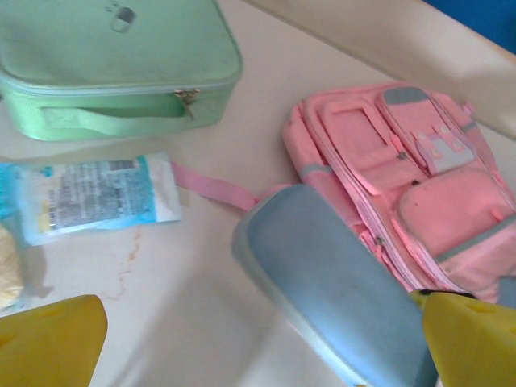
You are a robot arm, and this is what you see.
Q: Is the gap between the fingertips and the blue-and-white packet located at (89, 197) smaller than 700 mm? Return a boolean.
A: true
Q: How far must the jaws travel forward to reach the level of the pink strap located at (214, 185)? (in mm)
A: Estimated 282 mm.
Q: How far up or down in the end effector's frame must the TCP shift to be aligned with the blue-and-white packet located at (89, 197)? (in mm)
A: The gripper should go 79 mm down.
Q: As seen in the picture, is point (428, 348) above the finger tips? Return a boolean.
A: False.
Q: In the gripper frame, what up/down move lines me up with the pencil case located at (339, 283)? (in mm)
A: For the arm to point straight at the pencil case located at (339, 283), its up/down shift in the gripper frame is 76 mm down.
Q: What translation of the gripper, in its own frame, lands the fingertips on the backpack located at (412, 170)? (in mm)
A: The hand-frame displacement from the fingertips to the backpack located at (412, 170) is 212 mm to the right, 101 mm down and 347 mm forward.
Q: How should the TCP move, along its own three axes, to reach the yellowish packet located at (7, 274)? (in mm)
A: Move 225 mm to the left, 117 mm down and 144 mm forward.
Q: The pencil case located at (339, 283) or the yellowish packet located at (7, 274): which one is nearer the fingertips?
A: That would be the pencil case.
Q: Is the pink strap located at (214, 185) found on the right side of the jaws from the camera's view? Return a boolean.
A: false
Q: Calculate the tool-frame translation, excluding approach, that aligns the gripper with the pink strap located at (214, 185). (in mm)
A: To center the pink strap located at (214, 185) on the tool axis, the gripper moves 60 mm to the left and 94 mm down.
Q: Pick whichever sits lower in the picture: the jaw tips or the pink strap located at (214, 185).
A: The jaw tips are lower in the picture.
